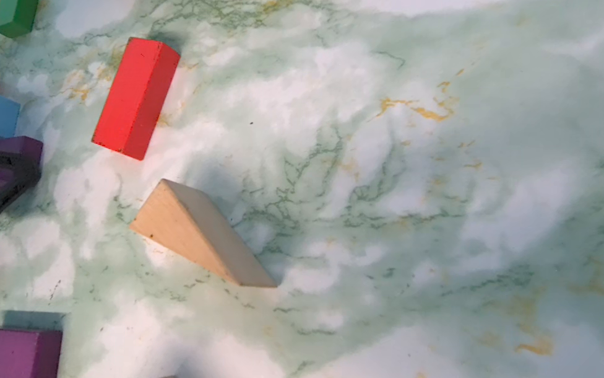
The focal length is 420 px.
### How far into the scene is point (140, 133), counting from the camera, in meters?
approx. 0.213 m

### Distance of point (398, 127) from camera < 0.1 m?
no

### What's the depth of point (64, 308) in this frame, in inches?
approx. 8.6 in

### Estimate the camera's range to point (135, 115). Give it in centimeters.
approx. 20.8 cm

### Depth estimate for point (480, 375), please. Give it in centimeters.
approx. 14.0 cm

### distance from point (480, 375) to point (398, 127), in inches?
approx. 3.3 in

